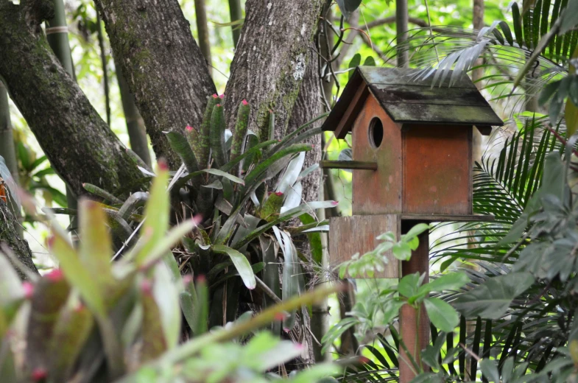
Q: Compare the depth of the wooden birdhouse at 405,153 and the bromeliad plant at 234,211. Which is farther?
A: I'd go with the bromeliad plant.
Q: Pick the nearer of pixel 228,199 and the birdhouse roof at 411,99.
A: It looks like the birdhouse roof at 411,99 is nearer.
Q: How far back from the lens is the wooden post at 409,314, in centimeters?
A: About 134.2 cm.
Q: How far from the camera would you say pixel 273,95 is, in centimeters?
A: That's 184.2 cm.
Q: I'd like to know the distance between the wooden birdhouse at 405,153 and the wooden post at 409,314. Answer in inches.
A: It comes to 9.7 in.
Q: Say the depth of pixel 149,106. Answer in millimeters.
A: Close to 1893 mm.
